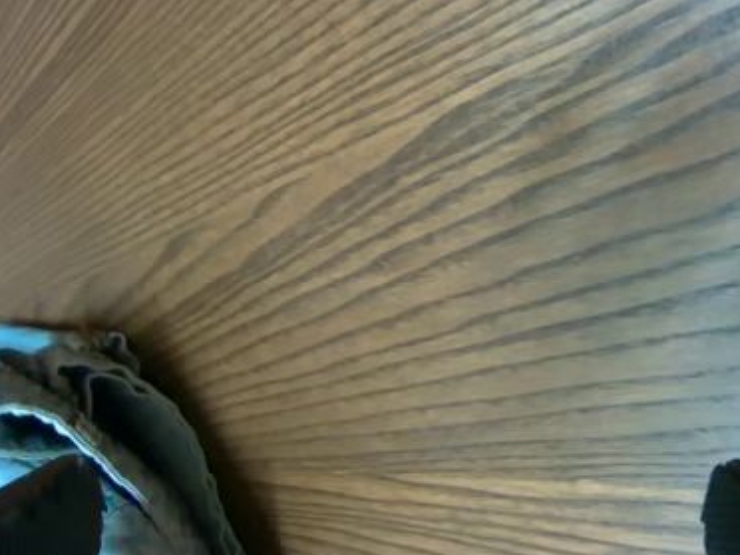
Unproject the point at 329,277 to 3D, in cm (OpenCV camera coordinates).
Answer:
(-1.4, 0.0, 23.3)

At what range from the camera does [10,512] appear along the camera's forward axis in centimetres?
7.7

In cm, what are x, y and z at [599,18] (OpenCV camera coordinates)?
(5.1, -5.8, 13.9)

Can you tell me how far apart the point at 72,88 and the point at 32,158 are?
7.0 cm

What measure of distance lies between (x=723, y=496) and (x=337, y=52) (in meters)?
0.152

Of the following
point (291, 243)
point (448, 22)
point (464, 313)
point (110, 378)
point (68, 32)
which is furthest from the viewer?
point (110, 378)

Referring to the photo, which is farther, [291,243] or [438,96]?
[291,243]

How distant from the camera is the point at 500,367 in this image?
20.0 centimetres

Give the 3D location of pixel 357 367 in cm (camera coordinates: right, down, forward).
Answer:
(-0.4, 3.3, 24.4)

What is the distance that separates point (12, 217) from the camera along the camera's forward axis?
0.388m

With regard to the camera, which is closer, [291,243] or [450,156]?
[450,156]

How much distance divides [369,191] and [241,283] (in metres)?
0.088

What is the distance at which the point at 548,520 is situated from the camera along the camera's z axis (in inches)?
8.41

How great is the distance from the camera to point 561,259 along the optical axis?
0.171 m

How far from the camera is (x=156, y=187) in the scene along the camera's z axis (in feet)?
0.916

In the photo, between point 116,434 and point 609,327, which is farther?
point 116,434

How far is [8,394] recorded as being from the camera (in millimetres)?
300

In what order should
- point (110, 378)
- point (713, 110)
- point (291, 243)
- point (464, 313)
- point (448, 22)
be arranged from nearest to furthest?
point (713, 110)
point (448, 22)
point (464, 313)
point (291, 243)
point (110, 378)

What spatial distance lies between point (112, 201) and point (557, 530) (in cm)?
23.8

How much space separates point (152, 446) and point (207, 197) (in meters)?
0.146

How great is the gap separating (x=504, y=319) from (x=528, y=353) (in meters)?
0.012

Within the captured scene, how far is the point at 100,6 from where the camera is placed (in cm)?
25.3

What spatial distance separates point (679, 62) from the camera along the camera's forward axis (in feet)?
0.436
